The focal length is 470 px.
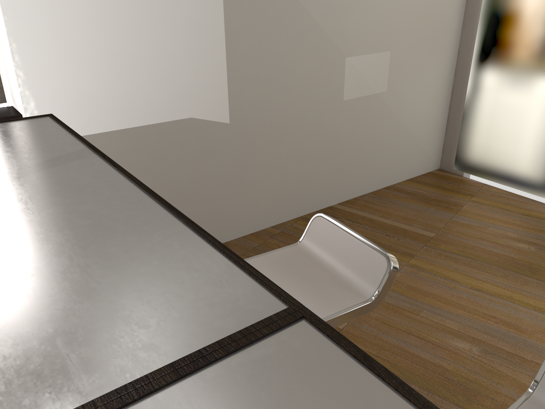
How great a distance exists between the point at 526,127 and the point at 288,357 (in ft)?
12.3

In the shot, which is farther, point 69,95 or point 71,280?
point 69,95

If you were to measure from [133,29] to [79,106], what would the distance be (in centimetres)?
47

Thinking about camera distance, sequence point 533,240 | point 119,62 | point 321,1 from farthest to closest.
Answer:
point 533,240 → point 321,1 → point 119,62

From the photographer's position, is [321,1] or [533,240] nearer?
[321,1]

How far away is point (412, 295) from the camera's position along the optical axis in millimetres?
2640

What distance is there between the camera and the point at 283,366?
61 centimetres

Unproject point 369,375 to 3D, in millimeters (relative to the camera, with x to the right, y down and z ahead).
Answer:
(122, 214, 591)

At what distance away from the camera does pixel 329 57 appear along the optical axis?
10.4 feet

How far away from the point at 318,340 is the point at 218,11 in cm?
234

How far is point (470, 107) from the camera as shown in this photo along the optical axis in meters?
4.05

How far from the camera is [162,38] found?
2.45 meters

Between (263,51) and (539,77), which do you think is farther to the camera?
(539,77)

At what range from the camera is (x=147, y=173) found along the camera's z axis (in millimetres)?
2664

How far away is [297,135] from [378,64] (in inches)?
34.3

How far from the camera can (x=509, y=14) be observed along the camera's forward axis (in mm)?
3604

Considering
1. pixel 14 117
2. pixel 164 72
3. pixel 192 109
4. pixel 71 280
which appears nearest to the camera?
pixel 71 280

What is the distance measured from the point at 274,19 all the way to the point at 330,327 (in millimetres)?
2512

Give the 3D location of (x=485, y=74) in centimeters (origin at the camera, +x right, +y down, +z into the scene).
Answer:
(175, -106, 387)

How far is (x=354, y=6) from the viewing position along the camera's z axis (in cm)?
317

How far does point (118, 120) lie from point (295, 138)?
1239mm

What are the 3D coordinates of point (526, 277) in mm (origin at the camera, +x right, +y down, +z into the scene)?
(1510, 433, 2810)

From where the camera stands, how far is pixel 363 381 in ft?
1.91
